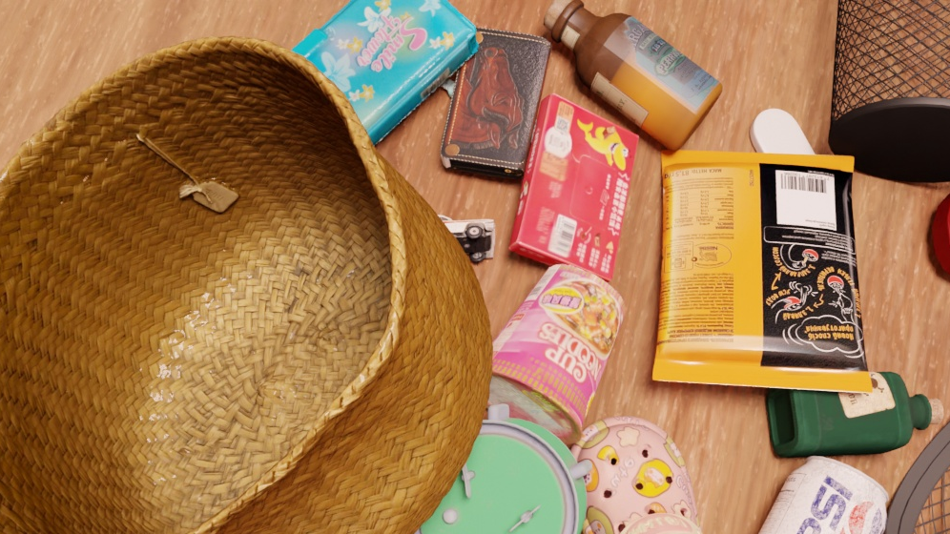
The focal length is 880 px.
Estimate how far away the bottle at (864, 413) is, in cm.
68.8
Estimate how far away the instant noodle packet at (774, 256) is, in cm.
69.7
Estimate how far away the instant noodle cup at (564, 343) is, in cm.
65.4
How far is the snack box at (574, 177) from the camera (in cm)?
70.5
